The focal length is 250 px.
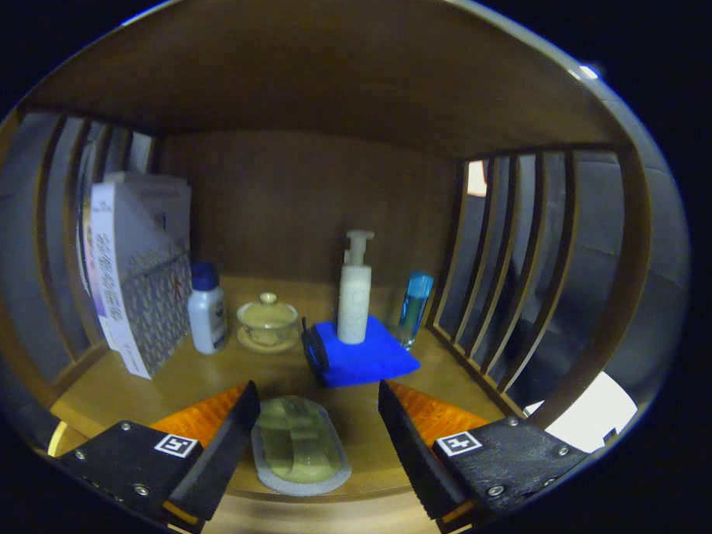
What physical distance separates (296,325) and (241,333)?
0.081m

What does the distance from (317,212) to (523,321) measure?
3.139ft

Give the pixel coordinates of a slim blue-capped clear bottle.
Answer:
(415, 308)

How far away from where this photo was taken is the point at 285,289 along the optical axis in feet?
1.345

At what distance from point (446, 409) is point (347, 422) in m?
0.162

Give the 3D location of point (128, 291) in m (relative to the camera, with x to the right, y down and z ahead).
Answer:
(-0.215, 0.024, 0.169)

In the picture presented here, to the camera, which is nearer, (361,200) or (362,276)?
(362,276)

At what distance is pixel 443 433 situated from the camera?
0.079 meters

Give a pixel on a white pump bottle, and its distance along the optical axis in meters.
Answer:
(354, 292), 0.342 meters

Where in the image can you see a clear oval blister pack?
[299, 446]

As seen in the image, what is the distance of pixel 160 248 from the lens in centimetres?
22.8

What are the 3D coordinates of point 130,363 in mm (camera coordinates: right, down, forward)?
(-249, 124, 178)

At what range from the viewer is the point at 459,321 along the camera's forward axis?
382 mm

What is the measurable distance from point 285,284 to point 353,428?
0.280 m

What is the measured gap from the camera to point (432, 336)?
439 millimetres

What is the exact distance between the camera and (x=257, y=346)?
29.8cm

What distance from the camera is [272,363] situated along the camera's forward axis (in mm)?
294

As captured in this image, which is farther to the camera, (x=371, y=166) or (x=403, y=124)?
(x=371, y=166)

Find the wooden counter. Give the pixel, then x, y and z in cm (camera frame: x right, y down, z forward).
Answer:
(202, 378), at (-17.5, 14.9, 22.8)

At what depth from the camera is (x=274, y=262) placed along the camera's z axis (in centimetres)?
39.3

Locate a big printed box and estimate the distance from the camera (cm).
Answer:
(139, 273), 18.7 cm

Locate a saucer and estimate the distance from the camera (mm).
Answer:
(267, 350), 301 mm

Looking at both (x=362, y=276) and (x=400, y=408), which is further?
(x=362, y=276)
